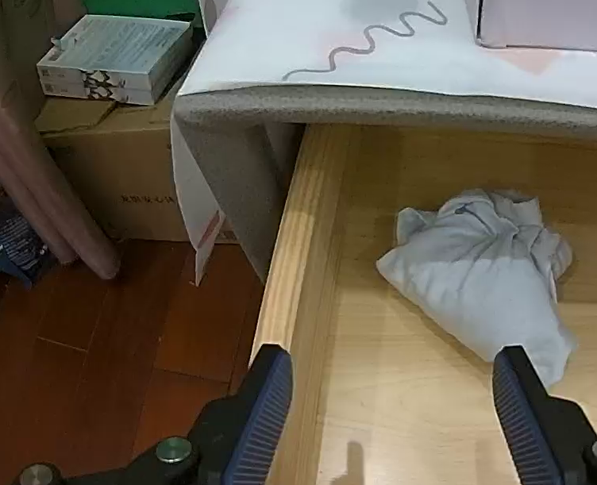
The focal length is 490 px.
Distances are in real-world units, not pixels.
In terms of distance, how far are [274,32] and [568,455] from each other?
0.17 metres

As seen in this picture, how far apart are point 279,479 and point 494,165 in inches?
9.14

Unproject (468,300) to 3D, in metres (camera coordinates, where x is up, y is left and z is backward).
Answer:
(-0.028, -0.078, -0.215)

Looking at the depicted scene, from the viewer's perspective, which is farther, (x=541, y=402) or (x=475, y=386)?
(x=475, y=386)

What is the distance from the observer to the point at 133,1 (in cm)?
58.4

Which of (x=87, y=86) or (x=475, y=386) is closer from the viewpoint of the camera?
(x=475, y=386)

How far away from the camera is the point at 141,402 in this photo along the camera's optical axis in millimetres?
603

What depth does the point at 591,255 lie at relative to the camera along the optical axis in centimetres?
25.2

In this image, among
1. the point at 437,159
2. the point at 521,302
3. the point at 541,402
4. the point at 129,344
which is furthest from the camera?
the point at 129,344

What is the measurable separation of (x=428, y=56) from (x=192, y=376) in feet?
1.78

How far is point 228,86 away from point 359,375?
0.511 ft

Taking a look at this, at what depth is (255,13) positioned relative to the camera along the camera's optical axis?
0.625 feet

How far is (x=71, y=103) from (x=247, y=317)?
36.5cm

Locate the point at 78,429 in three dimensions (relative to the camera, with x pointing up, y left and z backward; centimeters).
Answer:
(-25.6, 31.7, -59.9)

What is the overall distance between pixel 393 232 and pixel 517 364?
0.19m

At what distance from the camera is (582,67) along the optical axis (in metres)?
0.14

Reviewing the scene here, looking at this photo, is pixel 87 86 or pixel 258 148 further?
pixel 87 86

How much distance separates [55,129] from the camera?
1.790 ft

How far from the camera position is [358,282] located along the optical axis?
0.27m

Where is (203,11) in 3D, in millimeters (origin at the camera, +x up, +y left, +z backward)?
(212, 96, -416)

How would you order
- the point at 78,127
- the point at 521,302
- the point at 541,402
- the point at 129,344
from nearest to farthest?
the point at 541,402, the point at 521,302, the point at 78,127, the point at 129,344

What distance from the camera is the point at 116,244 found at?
0.74 meters

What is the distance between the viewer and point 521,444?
8.7 cm
